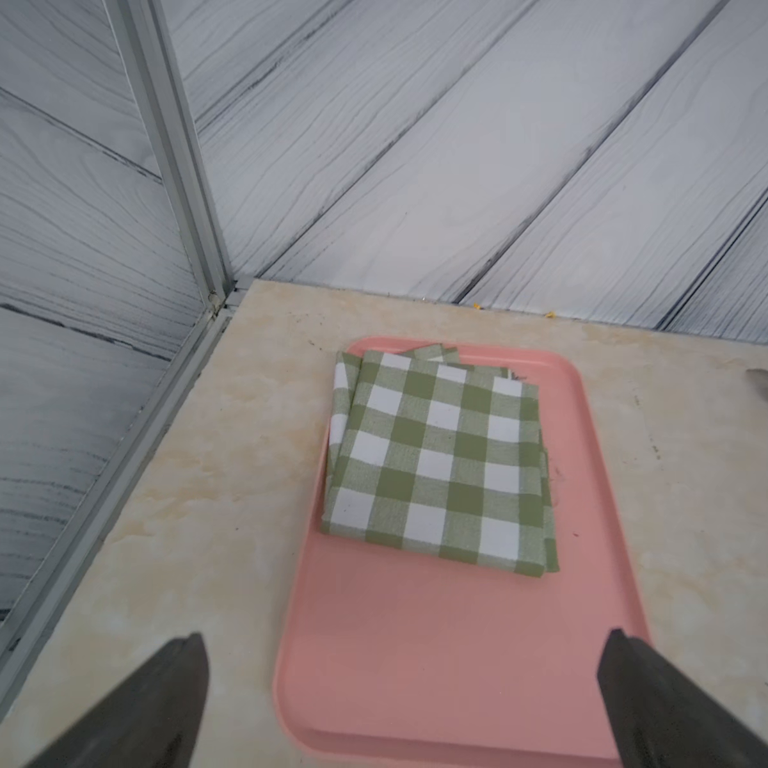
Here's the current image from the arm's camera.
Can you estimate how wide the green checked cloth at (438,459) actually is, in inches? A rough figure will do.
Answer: 6 in
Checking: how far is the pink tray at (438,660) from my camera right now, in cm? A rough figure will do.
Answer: 25 cm
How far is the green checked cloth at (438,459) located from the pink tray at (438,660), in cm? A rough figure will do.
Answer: 12 cm
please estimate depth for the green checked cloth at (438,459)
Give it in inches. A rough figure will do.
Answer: 12 in
